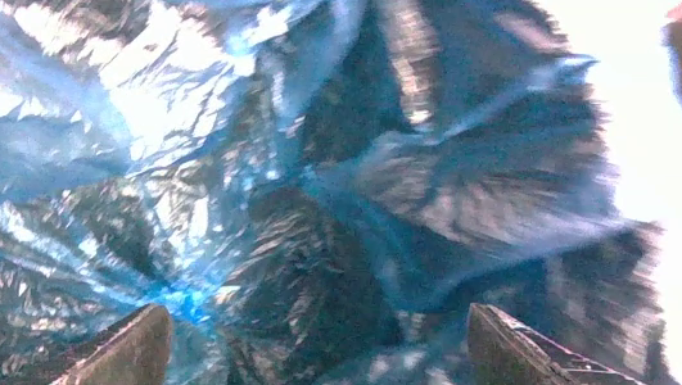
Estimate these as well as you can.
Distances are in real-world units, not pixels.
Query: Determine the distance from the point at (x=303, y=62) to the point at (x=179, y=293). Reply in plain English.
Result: That's roughly 0.140 m.
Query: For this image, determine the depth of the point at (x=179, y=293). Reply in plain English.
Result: 0.264 m or so.
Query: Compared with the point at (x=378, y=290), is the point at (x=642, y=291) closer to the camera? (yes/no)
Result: Yes.
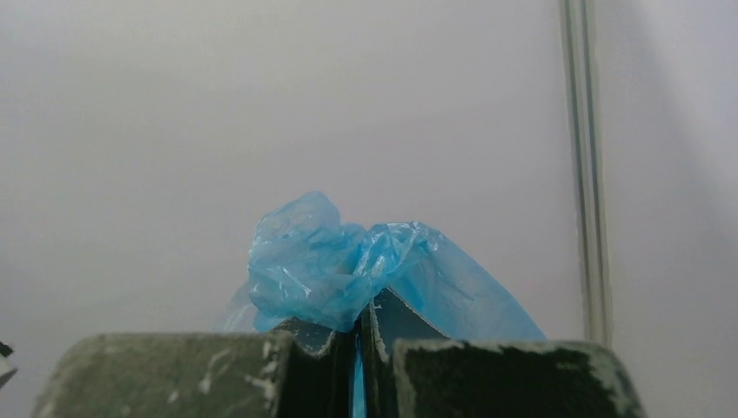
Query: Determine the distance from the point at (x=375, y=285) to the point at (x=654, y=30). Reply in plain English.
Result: That's roughly 0.566 m.
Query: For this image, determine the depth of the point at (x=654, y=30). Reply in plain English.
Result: 0.468 m or so.
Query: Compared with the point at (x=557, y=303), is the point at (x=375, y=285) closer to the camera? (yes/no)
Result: Yes.
